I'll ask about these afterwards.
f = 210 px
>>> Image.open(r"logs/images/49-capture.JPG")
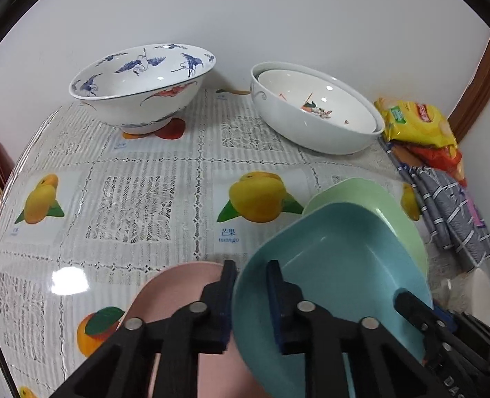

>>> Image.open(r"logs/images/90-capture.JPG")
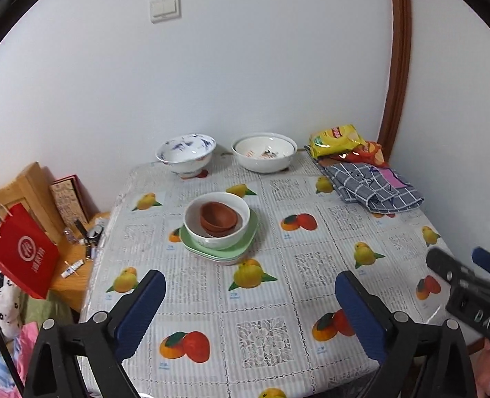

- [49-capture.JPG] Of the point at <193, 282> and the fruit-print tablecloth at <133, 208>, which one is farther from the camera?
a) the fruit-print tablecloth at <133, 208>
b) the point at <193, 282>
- a)
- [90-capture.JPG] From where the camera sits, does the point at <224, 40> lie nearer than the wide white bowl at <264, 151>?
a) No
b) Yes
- b)
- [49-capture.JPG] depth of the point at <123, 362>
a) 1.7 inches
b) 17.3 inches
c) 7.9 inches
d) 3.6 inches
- a)
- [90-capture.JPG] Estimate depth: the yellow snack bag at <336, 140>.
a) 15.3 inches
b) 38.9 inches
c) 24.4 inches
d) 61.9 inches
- c)
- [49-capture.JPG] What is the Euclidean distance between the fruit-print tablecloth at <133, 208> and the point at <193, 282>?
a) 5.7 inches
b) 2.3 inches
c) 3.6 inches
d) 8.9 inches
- c)
